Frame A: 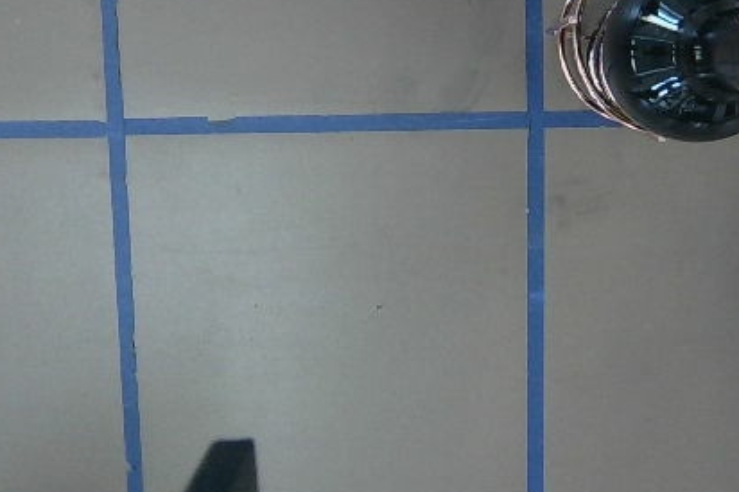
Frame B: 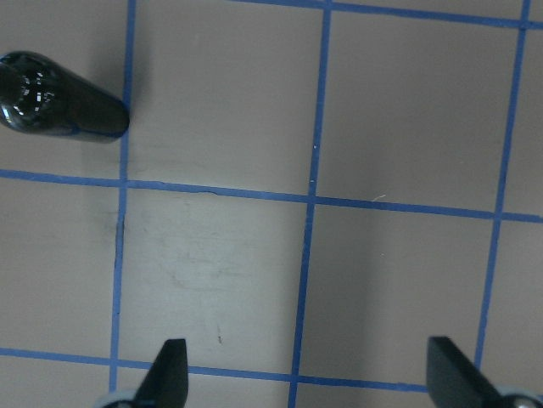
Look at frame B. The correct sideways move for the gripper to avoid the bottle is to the right.
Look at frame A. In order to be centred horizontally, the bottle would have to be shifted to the left.
